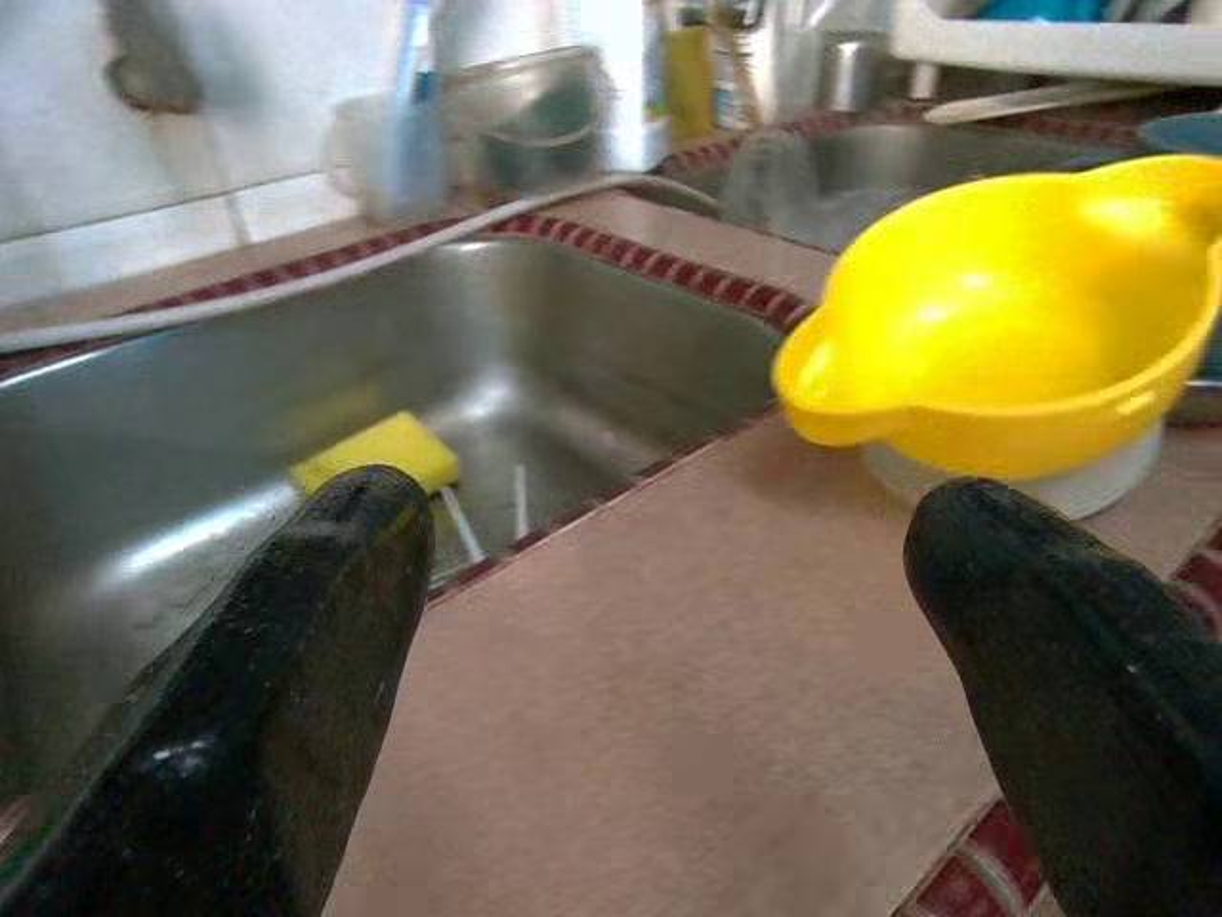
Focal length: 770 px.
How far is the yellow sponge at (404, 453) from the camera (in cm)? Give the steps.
Physical size: about 9.2 cm
Edge pixels: (321, 452), (453, 454)
Size in pixels = sqrt((453 - 321)^2 + (454 - 452)^2) = 132 px
Distance from the camera = focal length * physical size / size in pixels = 770 * 9.2 / 132 = 53.7 cm
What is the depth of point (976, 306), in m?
0.270
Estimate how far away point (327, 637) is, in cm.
7.0
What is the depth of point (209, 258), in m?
0.522
